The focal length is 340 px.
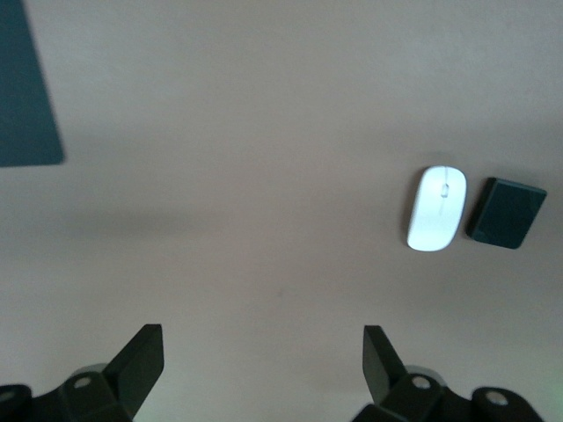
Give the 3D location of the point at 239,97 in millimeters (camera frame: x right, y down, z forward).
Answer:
(-51, -134, 387)

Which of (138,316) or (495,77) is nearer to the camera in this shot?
(495,77)

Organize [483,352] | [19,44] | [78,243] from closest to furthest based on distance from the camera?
[19,44] → [78,243] → [483,352]

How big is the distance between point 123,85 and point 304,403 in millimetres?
525

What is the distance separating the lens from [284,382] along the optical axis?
20.86 inches

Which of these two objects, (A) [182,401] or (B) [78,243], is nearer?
(B) [78,243]

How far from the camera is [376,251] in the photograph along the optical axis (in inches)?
18.00

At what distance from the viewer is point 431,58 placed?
0.379 m

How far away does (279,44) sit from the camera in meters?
0.370

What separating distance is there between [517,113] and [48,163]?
564 mm

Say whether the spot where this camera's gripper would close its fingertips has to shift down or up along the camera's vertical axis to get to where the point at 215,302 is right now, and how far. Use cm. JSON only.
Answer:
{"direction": "down", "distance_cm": 6.1}

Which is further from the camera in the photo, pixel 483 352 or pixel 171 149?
pixel 483 352

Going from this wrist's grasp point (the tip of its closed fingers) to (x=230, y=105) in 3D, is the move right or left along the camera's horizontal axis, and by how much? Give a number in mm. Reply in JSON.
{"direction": "left", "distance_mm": 52}

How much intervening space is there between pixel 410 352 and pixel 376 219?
22.9cm

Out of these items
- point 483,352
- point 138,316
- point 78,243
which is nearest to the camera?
point 78,243

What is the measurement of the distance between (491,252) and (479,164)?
0.128 metres

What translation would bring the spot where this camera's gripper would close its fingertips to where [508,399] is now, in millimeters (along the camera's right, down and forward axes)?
(72, -11, -70)

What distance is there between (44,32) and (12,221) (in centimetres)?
23.2

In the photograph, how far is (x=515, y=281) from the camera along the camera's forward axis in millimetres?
480

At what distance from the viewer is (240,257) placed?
45.4cm

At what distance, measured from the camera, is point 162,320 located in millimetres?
484

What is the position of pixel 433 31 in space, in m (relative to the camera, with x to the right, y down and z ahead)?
(0.163, -0.201, 0.370)

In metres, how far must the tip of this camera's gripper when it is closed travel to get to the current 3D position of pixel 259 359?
0.382

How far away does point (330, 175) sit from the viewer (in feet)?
1.380

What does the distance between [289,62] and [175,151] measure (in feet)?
0.549

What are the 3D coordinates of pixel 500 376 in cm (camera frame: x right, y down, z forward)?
(34.4, 25.8, 53.8)

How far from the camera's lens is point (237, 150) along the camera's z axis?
407mm
